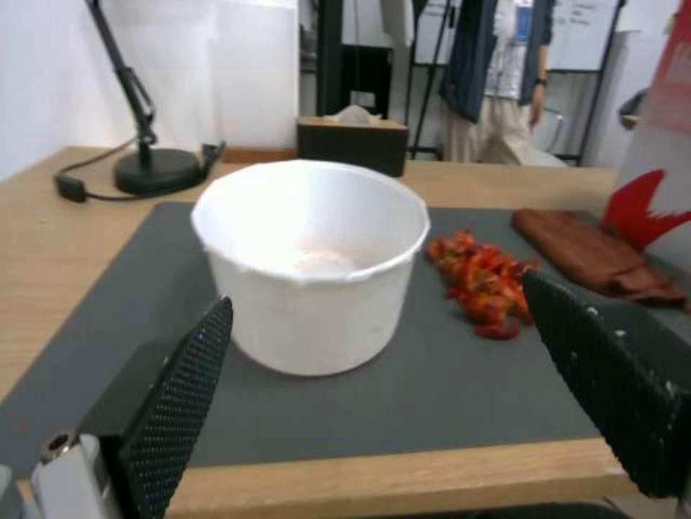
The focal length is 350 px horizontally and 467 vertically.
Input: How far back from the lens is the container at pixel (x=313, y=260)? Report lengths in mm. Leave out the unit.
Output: 457
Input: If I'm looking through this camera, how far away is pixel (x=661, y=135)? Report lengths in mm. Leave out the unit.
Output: 516
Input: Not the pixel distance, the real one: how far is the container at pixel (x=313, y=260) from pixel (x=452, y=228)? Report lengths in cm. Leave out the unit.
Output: 25.6
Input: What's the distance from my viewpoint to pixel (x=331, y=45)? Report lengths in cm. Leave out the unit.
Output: 86.6
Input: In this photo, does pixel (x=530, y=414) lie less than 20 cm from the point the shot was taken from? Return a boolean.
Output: False
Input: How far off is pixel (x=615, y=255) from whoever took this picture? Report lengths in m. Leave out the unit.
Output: 0.515
